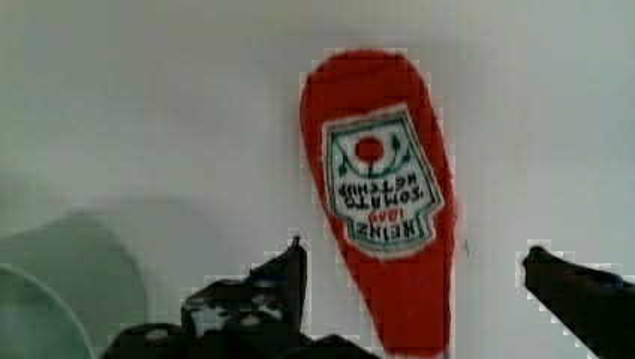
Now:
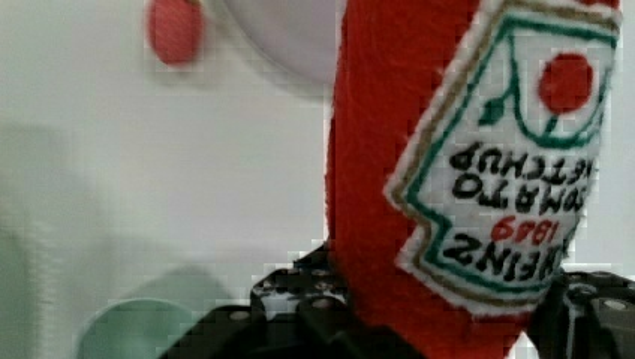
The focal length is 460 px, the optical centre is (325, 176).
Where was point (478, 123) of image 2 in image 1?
moved
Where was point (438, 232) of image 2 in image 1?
moved
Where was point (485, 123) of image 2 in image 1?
moved
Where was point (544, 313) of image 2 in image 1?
on the gripper
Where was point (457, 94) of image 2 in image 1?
moved
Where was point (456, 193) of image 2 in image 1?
moved
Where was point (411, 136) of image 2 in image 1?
moved
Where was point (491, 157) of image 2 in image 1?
moved
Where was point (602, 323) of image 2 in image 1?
on the gripper
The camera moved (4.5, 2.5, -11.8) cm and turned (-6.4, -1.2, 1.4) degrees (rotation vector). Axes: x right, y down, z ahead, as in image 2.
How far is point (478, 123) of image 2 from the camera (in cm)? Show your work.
Match in image 1: it moved, so can't triangulate
Estimated depth ≈ 9.1 cm
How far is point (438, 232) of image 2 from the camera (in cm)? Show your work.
Match in image 1: it moved, so can't triangulate
Estimated depth ≈ 10.3 cm
